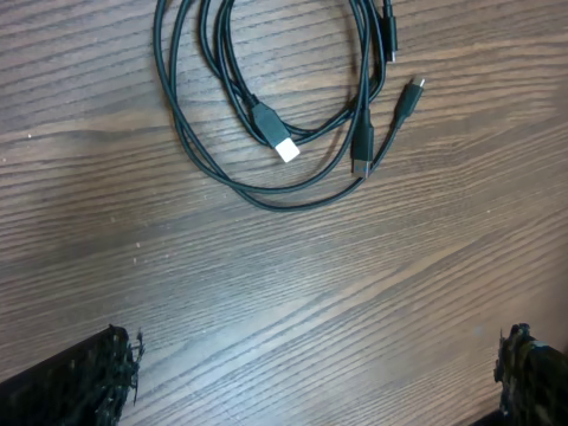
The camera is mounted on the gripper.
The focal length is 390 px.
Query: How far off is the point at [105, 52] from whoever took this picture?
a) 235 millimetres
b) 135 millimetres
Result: a)
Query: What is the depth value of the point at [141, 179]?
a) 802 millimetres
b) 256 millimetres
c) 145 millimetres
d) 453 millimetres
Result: b)
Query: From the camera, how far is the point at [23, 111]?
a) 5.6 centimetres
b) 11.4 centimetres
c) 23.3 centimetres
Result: c)
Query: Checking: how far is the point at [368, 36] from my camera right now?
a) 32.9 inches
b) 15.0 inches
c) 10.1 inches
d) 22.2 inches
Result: c)
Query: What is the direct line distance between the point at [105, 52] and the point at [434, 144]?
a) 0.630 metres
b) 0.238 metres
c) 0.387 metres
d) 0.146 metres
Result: b)
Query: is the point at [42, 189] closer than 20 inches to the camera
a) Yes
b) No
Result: a)
